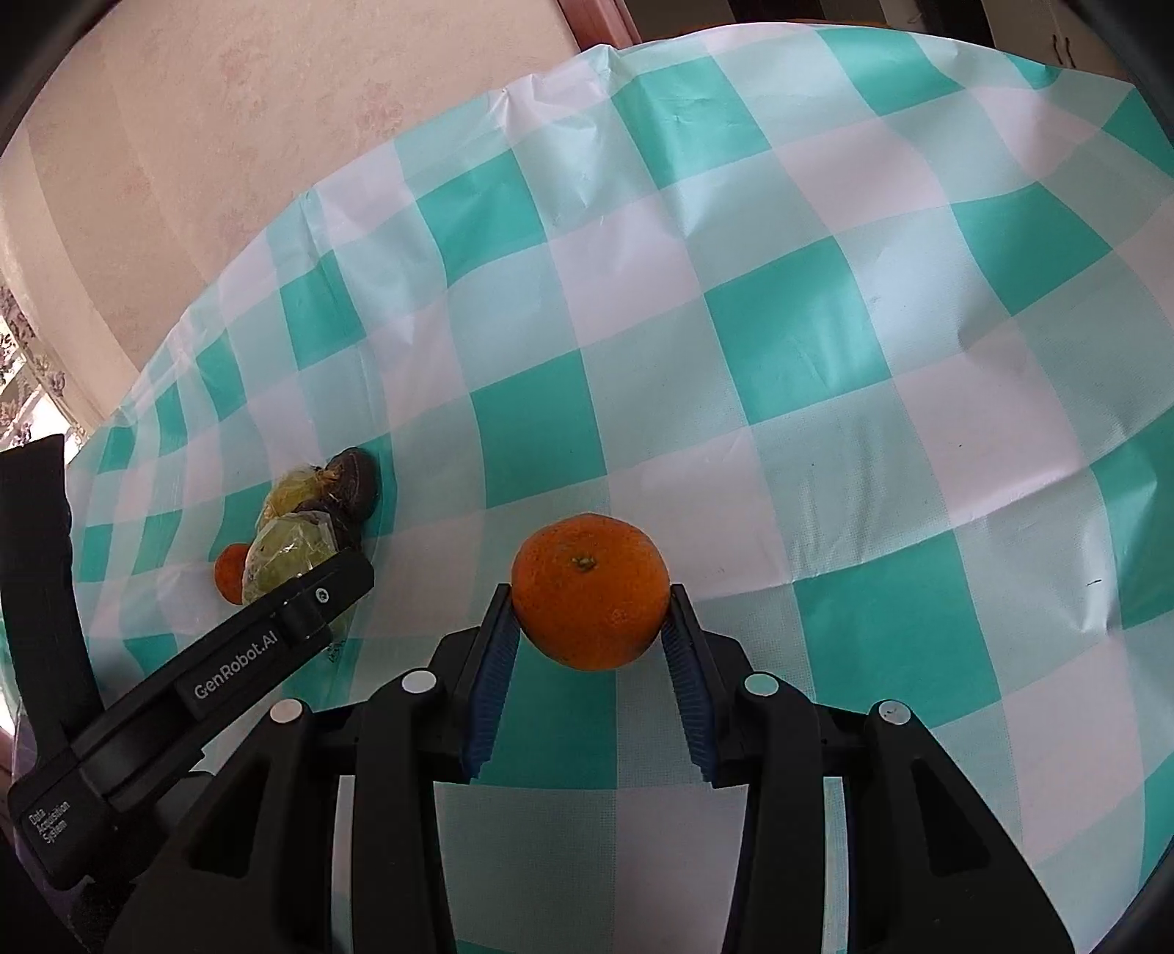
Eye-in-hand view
<question>If a robot used the plastic-wrapped green fruit at 291,544's position as its estimate of where the orange at 588,581 is, which way would that estimate be off in the image, left or right?</question>
<answer>left</answer>
<question>A tray lid slides in from the camera's right side. Which is hidden last: the plastic-wrapped green fruit at 291,544 or the orange at 588,581?</question>
<answer>the plastic-wrapped green fruit</answer>
